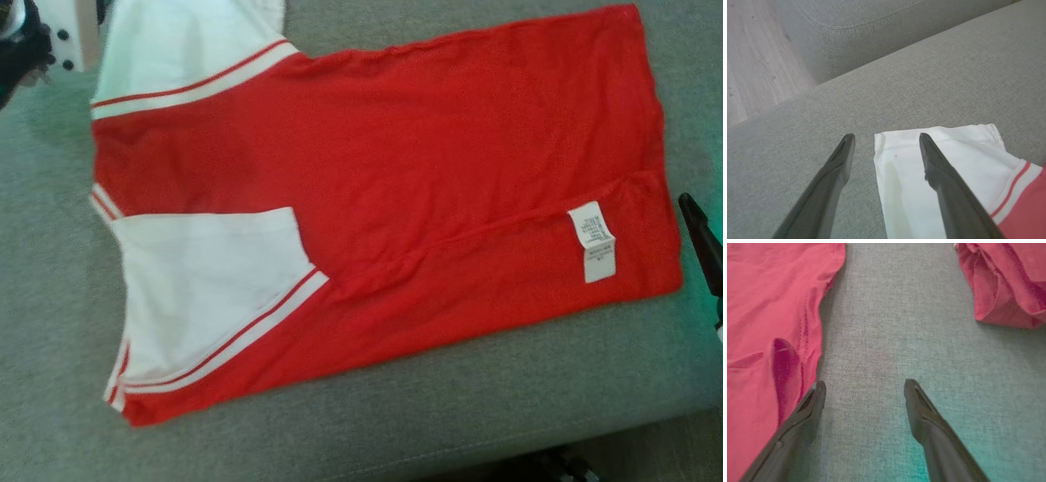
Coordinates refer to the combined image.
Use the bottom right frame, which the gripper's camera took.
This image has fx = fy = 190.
Prompt: the spot at [1007, 443] further than 20 cm from cam
Response: nope

Prompt: Is the red hem at [727, 364] in excess of 6 cm from the lens?
Response: yep

Prompt: Verify: the spot at [883, 476] has smaller depth from the camera than the spot at [779, 331].
Response: yep

Prompt: How far is the spot at [838, 246] from me, looking through this camera in centimetres?
Response: 17.3

